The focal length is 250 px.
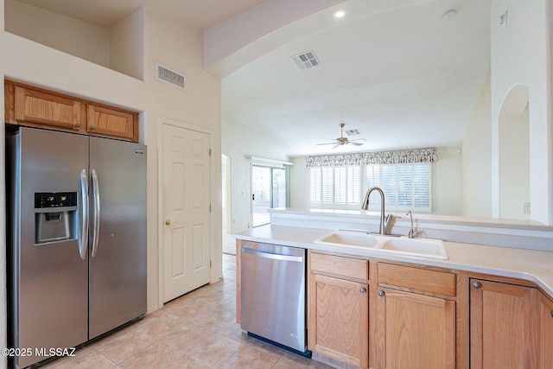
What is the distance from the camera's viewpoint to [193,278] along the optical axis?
9.55 feet

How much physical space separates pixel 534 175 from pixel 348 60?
8.81 ft

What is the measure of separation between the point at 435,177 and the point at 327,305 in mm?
6877

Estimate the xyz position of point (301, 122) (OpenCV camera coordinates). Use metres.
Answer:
(0.59, -1.50, 5.95)

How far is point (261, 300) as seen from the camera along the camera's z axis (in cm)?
194

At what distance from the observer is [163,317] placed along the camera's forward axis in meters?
2.38

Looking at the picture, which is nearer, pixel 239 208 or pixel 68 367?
pixel 68 367

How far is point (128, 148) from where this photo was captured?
2189 mm

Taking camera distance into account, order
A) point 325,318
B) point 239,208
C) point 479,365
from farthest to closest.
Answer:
1. point 239,208
2. point 325,318
3. point 479,365

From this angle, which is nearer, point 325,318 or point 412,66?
point 325,318

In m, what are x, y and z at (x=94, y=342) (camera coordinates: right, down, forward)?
(-1.47, 1.28, 2.00)

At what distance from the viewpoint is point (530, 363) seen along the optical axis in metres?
1.19

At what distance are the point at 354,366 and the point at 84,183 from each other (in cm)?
234

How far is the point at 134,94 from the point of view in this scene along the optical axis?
2342 mm

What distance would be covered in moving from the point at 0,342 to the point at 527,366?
3.03 meters

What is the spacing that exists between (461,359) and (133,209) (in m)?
2.57

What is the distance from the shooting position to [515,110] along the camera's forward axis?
250 cm

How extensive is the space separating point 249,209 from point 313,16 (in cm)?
519

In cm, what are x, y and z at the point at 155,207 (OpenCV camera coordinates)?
(-123, 24, 250)

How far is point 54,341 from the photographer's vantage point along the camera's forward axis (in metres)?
1.75

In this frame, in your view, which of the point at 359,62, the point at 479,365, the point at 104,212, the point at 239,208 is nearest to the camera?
the point at 479,365

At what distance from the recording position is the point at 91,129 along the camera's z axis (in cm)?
209

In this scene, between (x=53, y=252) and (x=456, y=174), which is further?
(x=456, y=174)
